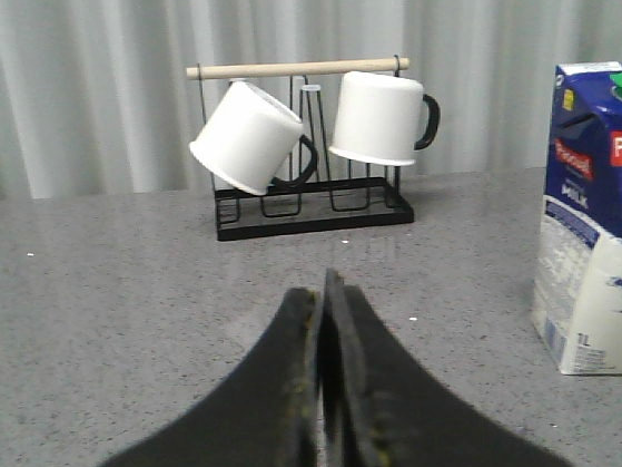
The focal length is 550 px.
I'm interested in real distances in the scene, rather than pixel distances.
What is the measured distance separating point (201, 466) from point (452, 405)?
0.102 feet

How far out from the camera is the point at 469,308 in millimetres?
471

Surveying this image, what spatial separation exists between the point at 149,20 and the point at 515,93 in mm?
509

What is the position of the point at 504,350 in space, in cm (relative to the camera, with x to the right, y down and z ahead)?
(14.6, 8.7, 41.8)

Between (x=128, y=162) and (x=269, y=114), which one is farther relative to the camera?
(x=128, y=162)

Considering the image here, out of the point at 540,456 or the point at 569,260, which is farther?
the point at 569,260

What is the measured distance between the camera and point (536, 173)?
31.12 inches

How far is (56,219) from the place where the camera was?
677 mm

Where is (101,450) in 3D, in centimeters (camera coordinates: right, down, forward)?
(-12.5, 12.9, 34.2)

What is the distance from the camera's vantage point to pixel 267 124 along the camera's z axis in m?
0.530

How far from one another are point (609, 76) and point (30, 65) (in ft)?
2.078

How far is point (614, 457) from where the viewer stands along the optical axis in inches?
12.75

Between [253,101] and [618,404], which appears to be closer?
[618,404]

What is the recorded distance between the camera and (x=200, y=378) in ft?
1.305

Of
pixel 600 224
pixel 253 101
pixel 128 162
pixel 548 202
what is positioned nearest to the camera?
pixel 600 224

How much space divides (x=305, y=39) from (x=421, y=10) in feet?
0.525

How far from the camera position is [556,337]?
398mm

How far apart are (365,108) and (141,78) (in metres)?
0.315

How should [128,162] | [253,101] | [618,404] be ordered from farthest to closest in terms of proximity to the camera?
[128,162], [253,101], [618,404]

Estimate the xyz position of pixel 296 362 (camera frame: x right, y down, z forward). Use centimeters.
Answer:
(-0.2, 1.9, 8.3)

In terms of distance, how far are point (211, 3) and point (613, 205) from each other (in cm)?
52.3

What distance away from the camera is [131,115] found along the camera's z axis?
712 millimetres

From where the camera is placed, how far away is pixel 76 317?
47.7 centimetres
